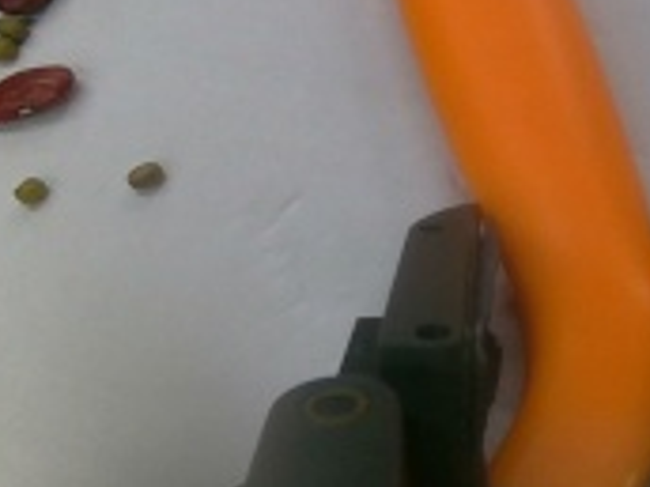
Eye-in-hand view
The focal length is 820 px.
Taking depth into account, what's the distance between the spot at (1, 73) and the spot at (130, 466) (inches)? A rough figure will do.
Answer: Somewhere around 3 in.
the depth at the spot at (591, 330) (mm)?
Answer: It's roughly 82 mm from the lens.
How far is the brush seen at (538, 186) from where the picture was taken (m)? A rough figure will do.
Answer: Its depth is about 0.09 m.
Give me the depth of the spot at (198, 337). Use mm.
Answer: Around 119 mm.
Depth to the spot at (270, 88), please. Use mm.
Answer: It's roughly 131 mm from the lens.
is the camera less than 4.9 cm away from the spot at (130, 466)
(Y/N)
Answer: N
